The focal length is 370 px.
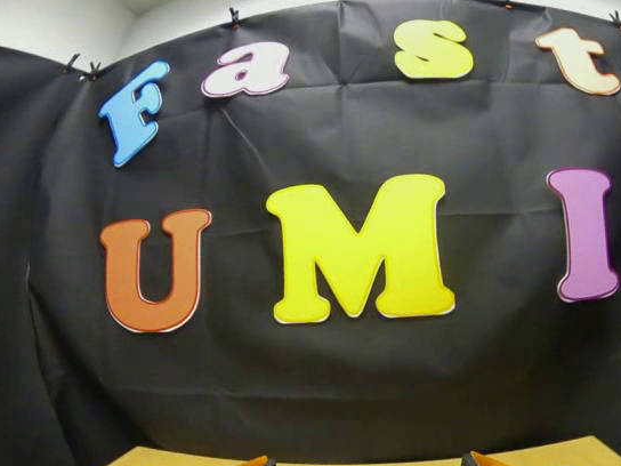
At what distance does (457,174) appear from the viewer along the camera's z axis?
0.539 metres

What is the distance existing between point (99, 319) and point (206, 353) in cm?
27.7

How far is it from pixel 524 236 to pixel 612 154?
0.928 ft

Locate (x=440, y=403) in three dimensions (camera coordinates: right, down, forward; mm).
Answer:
(201, 303, 484)

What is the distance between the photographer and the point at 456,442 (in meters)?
0.463

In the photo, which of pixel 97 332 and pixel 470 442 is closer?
pixel 470 442

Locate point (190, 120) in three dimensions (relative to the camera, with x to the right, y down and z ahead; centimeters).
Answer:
(-24.0, -25.7, 65.7)

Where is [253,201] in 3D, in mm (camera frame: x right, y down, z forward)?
(-96, -62, 610)

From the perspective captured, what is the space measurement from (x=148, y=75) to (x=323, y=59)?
0.393 metres

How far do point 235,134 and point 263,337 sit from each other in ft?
1.327

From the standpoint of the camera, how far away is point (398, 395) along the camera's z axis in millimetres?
502

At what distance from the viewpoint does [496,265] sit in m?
0.503

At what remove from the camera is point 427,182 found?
54.8 cm

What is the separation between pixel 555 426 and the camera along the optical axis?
0.429 metres

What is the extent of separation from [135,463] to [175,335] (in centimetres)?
31.9

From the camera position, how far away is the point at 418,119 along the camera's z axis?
22.30 inches

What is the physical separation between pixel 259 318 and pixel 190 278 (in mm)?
155

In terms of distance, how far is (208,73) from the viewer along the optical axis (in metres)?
0.664

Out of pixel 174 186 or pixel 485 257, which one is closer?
pixel 485 257

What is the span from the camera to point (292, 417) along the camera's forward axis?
0.533 m
